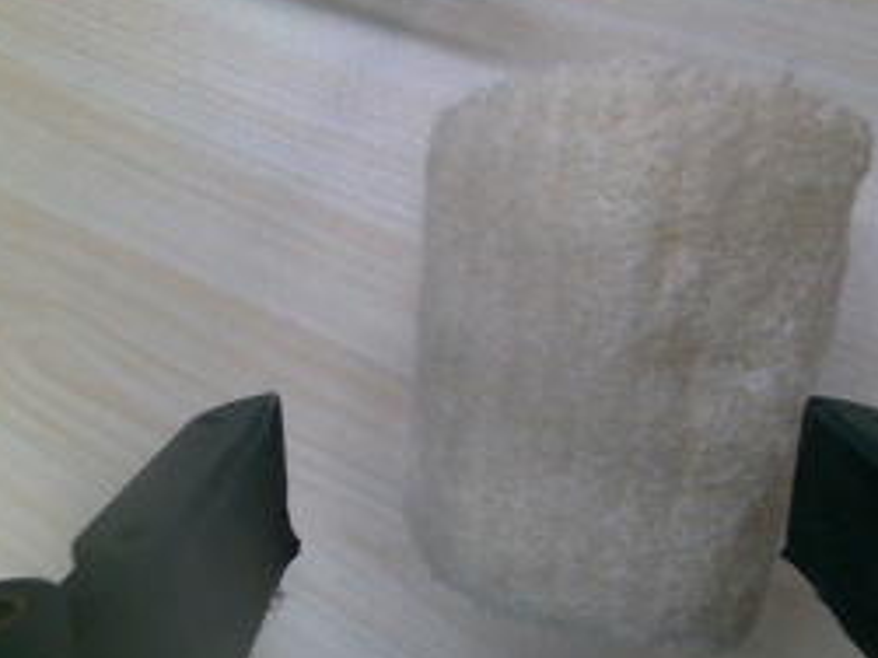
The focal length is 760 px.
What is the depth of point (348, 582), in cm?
17.7
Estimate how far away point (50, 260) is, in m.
0.192
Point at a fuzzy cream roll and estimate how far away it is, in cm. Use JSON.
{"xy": [645, 183], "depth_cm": 9.8}
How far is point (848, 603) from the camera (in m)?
0.086
